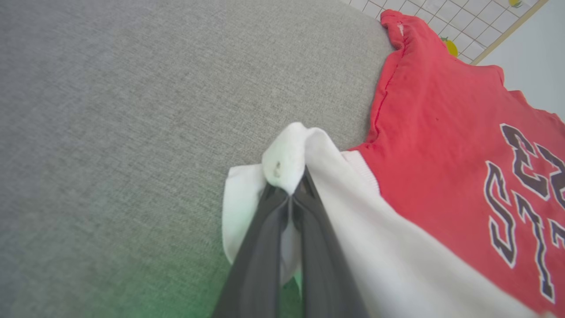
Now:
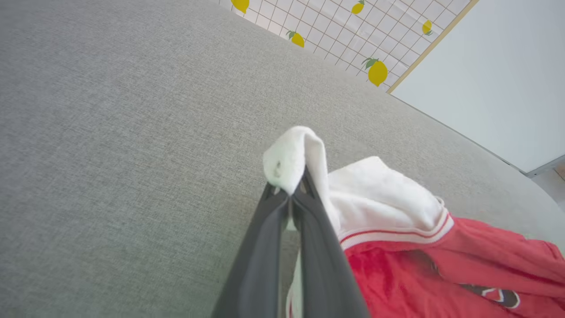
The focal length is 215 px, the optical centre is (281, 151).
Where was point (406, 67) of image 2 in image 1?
[482, 48]
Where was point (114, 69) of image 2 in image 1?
[125, 17]
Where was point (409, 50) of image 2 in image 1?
[489, 26]
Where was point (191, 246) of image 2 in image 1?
[194, 272]
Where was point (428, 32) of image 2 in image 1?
[516, 3]
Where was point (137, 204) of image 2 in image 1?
[122, 197]
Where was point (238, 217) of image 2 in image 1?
hidden
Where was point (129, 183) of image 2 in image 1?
[116, 164]
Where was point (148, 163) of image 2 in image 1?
[148, 137]
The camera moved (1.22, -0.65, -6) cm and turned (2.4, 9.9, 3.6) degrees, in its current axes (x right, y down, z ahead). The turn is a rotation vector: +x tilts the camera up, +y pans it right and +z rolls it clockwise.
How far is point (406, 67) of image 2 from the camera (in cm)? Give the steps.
Match in image 1: (482, 48)
Lens distortion: too large to triangulate
Depth ≈ 81.7 cm
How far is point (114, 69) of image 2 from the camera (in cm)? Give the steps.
Match in image 1: (125, 17)
Lens distortion: too large to triangulate
Depth ≈ 18.4 cm
